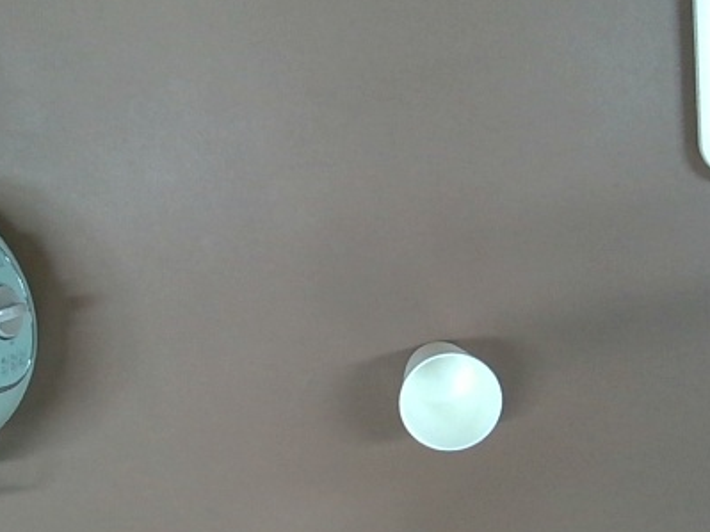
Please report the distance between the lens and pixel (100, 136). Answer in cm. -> ~57cm.
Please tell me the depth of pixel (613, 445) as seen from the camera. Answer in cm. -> ~60cm.
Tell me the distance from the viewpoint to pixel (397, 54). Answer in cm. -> ~57cm.
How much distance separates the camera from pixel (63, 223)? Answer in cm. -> ~58cm.
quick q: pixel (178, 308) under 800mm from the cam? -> Yep.
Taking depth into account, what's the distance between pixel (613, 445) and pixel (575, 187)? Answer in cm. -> ~23cm.
